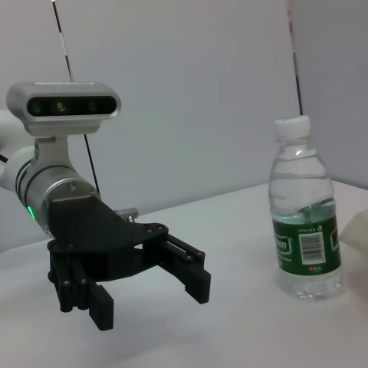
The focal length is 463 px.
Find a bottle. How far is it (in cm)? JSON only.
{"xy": [305, 222], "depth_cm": 43.9}
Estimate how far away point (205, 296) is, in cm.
32.9
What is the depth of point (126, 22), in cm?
78.9
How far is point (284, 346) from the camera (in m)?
0.403
